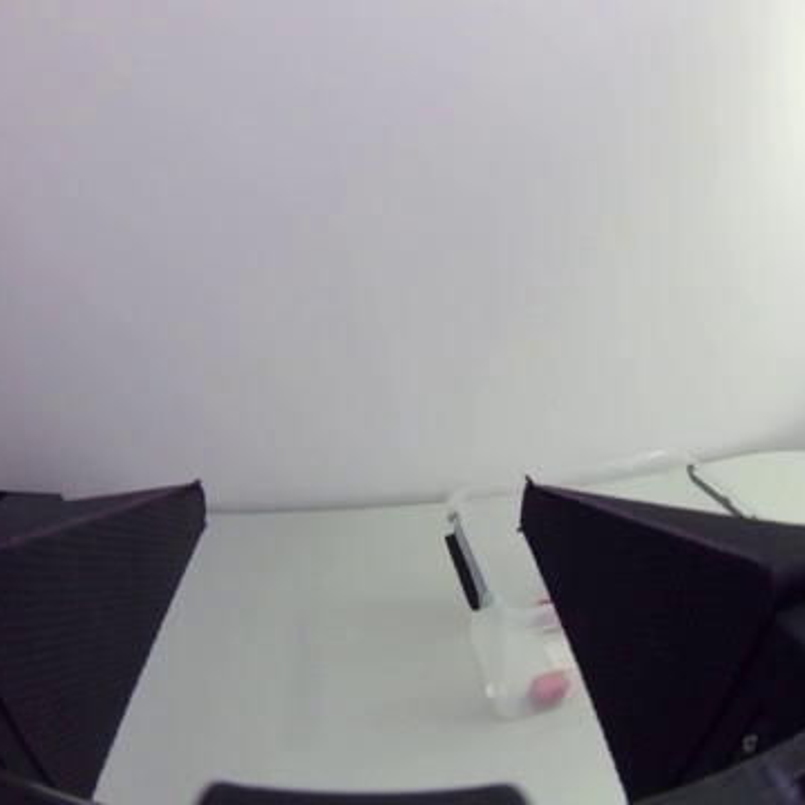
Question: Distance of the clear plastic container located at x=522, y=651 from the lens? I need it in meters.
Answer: 0.339

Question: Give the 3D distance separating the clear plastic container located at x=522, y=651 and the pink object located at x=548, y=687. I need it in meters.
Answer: 0.087

